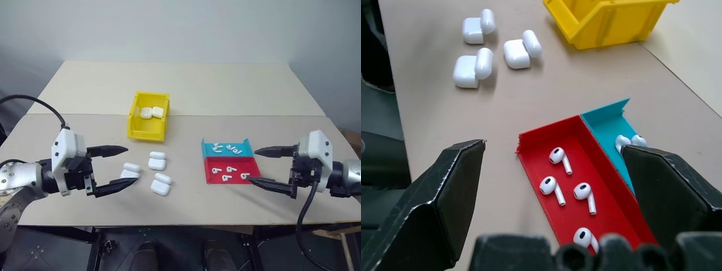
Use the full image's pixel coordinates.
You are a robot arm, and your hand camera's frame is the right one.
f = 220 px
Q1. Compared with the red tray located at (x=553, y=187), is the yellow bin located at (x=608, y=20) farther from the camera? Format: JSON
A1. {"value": true}

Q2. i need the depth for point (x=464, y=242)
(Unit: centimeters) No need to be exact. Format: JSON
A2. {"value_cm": 7}

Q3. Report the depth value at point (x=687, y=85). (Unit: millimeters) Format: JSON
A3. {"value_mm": 320}

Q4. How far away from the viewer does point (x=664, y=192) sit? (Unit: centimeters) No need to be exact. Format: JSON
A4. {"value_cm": 7}

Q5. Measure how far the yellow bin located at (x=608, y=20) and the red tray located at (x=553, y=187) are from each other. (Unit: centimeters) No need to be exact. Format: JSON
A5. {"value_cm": 25}

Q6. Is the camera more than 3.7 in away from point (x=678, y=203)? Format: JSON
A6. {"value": false}

